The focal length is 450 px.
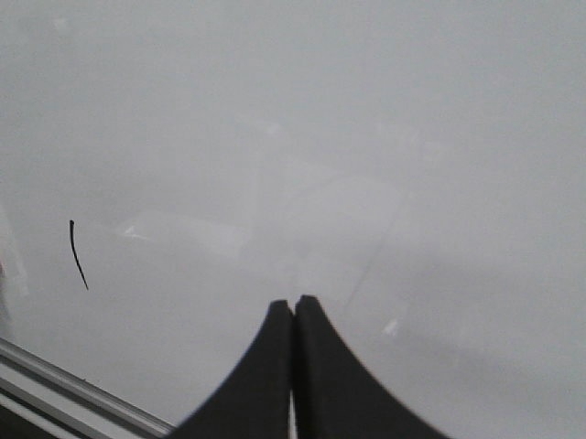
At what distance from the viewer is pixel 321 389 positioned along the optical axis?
0.243 feet

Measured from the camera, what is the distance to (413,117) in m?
0.212

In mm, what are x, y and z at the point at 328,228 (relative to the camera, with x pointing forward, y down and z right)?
(248, 10, 17)

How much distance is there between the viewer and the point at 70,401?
1.451 feet

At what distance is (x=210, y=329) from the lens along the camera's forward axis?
314mm

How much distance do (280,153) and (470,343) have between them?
14.3cm

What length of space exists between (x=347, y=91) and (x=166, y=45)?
10.6 centimetres

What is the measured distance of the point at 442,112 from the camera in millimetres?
207

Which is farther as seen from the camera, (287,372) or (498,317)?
(498,317)

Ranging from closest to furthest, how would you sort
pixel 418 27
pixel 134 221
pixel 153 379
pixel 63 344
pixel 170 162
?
pixel 418 27, pixel 170 162, pixel 134 221, pixel 153 379, pixel 63 344

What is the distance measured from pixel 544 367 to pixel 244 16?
23.2cm

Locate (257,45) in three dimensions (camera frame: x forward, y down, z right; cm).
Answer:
(22.9, -8.4, -2.0)

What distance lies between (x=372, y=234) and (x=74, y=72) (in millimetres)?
206

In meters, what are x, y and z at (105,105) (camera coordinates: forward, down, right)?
(0.277, -0.064, -0.117)

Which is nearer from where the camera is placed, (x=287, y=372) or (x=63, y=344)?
(x=287, y=372)

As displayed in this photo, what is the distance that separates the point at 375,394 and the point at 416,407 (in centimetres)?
22.5

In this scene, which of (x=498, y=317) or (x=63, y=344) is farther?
(x=63, y=344)

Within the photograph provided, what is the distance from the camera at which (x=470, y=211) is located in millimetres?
216

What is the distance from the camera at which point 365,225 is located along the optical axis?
239mm

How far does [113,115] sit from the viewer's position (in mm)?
278

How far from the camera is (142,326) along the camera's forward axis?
34.2 cm

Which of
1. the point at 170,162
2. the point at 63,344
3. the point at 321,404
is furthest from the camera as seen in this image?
the point at 63,344

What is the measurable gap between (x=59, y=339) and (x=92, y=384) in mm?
51
